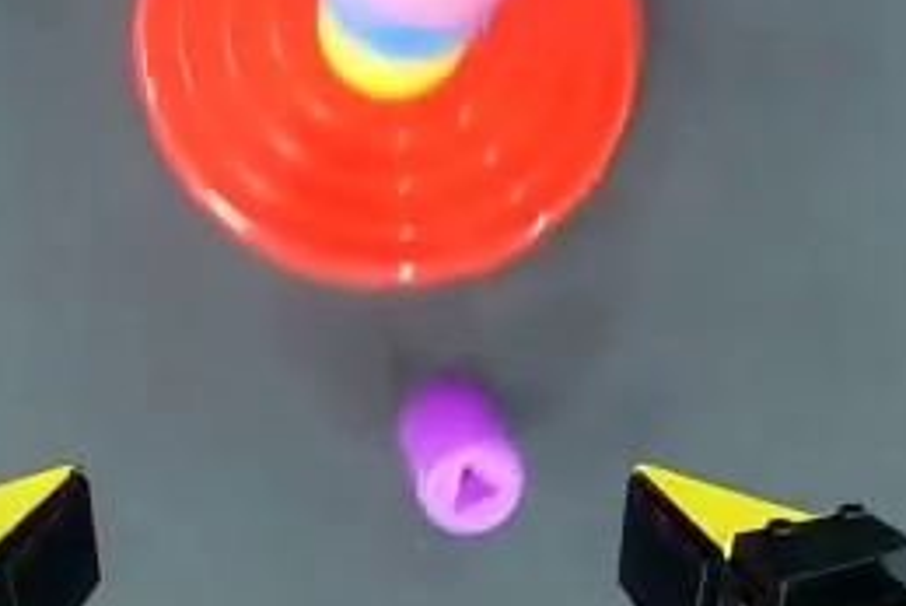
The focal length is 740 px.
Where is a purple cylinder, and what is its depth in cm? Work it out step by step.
Pixel: (463, 457)
Edge pixels: (415, 478), (506, 433)
Apparent size = √((506 - 415)² + (478 - 433)²) = 102 px
Actual size ≈ 2.9 cm
Depth = focal length × actual size / apparent size = 740 × 2.9 / 102 = 21.0 cm
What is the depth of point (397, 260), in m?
0.227
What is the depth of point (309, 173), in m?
0.225
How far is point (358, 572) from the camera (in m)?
0.253
